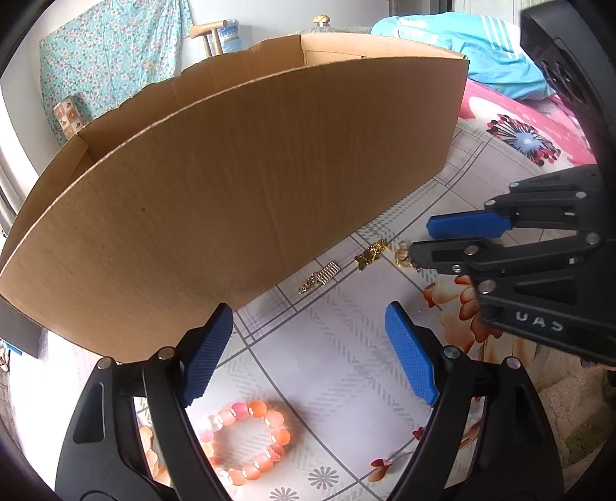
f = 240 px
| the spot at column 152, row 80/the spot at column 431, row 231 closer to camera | The spot at column 431, row 231 |
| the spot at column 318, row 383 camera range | 10.8 cm |
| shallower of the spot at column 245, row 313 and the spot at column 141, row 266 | The spot at column 141, row 266 |
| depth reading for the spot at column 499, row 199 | 11.0 cm |
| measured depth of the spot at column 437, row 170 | 18.7 cm |
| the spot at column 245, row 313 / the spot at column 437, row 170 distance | 19.9 cm |
